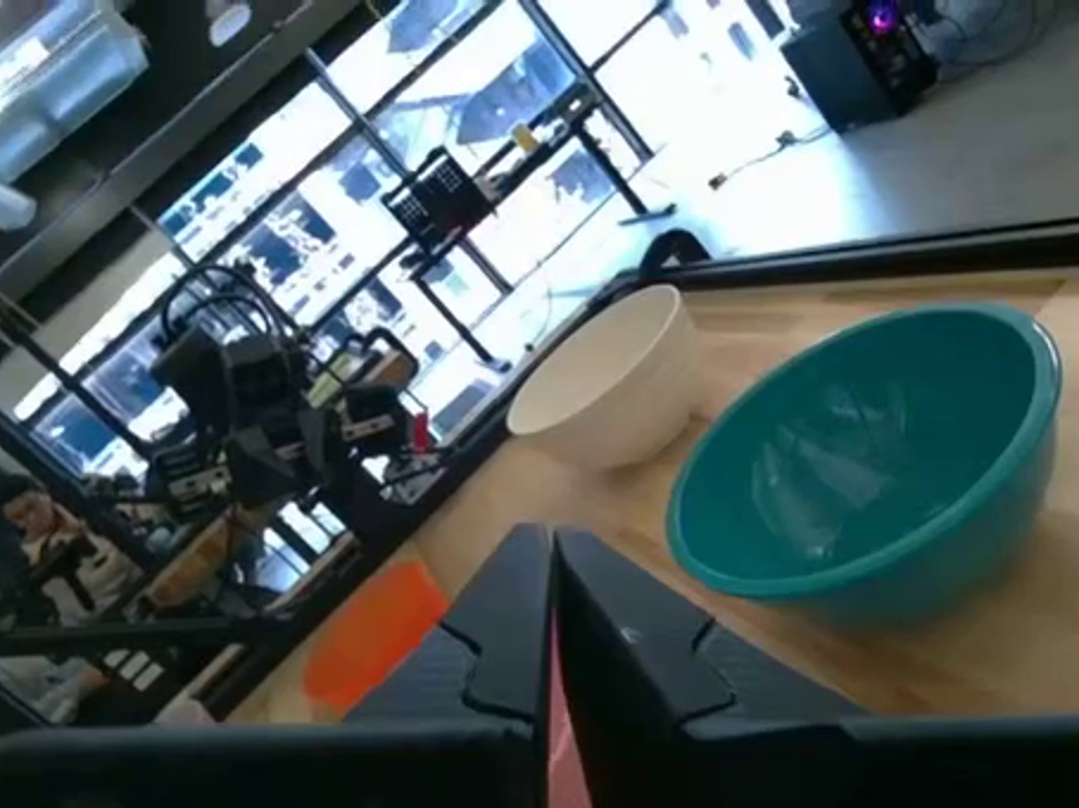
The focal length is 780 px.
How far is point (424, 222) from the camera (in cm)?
401.5
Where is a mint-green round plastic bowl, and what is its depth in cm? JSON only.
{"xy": [859, 495], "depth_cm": 34.2}
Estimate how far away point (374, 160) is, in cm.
394.1
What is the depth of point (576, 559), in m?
0.093
